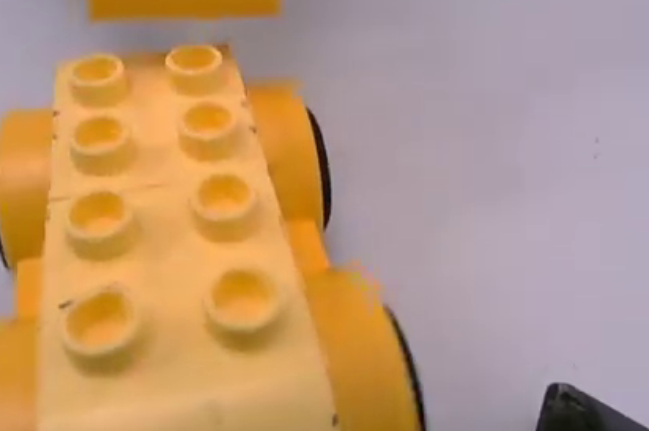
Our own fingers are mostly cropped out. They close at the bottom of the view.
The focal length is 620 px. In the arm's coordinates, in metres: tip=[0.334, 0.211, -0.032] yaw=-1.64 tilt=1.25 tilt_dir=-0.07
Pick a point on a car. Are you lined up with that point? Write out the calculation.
Car: pixel (159, 224)
Going straight down, the gripper lands at: (253, 423)
Gap right in the picture: about -0.012 m
Gap up in the picture: about 0.013 m
Picture right, in the arm's axes = (cos(yaw), sin(yaw)) = (cos(-1.64), sin(-1.64)) = (-0.069, -0.998)
Picture up, in the arm's axes = (-sin(yaw), cos(yaw)) = (0.998, -0.069)
Move = gap right * picture right + gap up * picture up = -0.012 * (-0.069, -0.998) + 0.013 * (0.998, -0.069) = (0.014, 0.011) m
Target = tip + move = (0.334, 0.211) + (0.014, 0.011) = (0.348, 0.222) m
Length of the move = sqrt(0.014^2 + 0.011^2) = 0.018 m
Lined up (within 0.02 m)? 0.018 < 0.02, so yes
